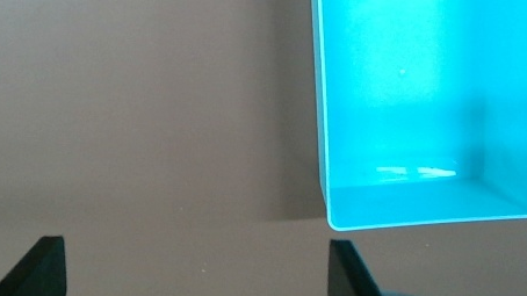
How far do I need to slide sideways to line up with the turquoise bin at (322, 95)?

Right 11.4 centimetres

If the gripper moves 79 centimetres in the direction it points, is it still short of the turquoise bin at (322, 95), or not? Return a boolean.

False

